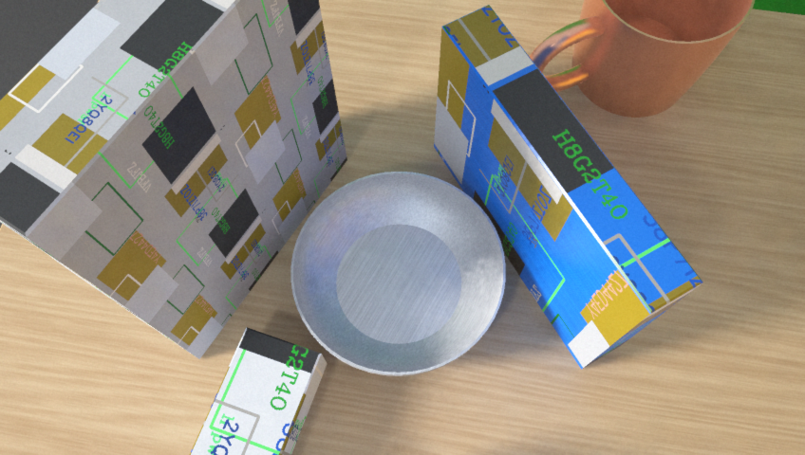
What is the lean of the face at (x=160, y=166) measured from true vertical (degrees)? About 0°
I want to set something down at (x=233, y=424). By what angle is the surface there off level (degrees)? About 0°
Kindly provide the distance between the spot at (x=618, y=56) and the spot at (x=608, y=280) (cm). About 14.2 cm
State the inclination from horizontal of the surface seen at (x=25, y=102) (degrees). About 0°
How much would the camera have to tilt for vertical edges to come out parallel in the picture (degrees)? About 67°
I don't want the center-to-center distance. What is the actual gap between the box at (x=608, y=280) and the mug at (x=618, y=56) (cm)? About 2.6 cm
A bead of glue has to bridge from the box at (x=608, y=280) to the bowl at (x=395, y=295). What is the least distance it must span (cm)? About 0.4 cm
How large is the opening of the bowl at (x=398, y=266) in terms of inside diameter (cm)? About 10.2 cm
